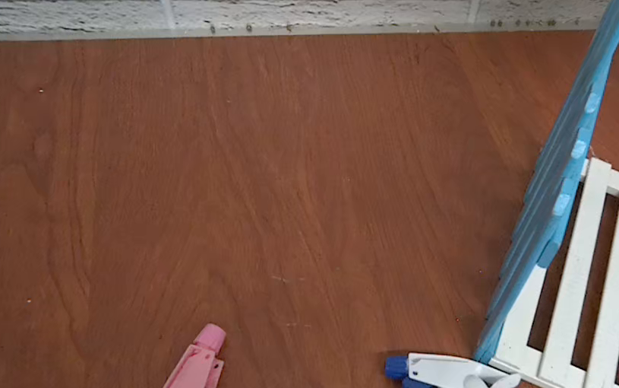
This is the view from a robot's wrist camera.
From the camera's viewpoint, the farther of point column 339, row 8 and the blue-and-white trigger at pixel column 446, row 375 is point column 339, row 8.
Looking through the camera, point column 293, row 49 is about 531 mm away.
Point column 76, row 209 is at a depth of 428 mm.
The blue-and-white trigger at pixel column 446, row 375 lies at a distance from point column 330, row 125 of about 237 mm.
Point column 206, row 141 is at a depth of 464 mm.
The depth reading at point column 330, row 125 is 470 mm.
